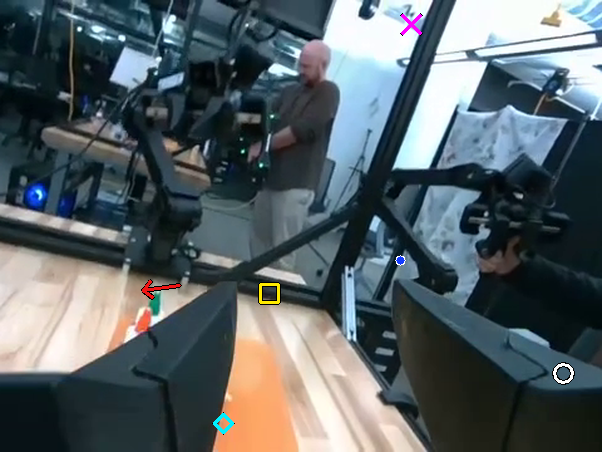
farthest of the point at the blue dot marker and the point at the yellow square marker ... the point at the blue dot marker
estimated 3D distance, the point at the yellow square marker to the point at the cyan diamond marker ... 0.40 m
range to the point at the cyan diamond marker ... 0.44 m
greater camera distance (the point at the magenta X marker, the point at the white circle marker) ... the point at the magenta X marker
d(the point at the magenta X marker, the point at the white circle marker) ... 4.92 m
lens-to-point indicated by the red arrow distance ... 0.67 m
